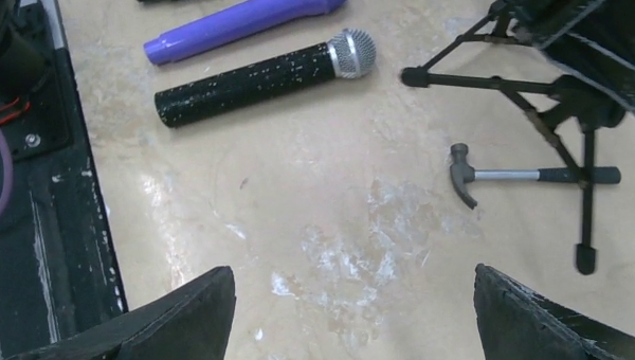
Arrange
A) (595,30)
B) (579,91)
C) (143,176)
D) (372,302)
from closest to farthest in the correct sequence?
(595,30) → (579,91) → (372,302) → (143,176)

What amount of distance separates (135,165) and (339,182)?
0.703 ft

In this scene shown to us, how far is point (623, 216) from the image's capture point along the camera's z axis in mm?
418

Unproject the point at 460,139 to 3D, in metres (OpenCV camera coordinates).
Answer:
(0.149, -0.042, 0.467)

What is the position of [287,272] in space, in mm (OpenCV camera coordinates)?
(-28, 88, 439)

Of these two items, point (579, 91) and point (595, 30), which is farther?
point (579, 91)

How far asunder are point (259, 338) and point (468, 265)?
0.205m

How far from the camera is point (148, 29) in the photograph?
0.562 m

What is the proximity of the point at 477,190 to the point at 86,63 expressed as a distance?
460 mm

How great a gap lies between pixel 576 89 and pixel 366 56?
9.24 inches

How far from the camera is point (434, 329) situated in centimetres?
40.3

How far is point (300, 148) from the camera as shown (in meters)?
0.484

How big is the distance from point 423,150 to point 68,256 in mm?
367

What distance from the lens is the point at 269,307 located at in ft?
1.407

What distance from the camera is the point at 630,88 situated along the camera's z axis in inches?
9.53

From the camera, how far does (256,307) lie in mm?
430

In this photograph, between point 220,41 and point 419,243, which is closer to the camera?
point 419,243

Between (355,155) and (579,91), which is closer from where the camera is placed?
(579,91)

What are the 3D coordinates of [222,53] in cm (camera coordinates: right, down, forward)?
(-10.6, -14.3, 53.7)

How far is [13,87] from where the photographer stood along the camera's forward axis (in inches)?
19.98

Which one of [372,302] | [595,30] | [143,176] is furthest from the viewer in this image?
[143,176]

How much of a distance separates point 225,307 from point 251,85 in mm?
371

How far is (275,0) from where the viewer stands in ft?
1.682
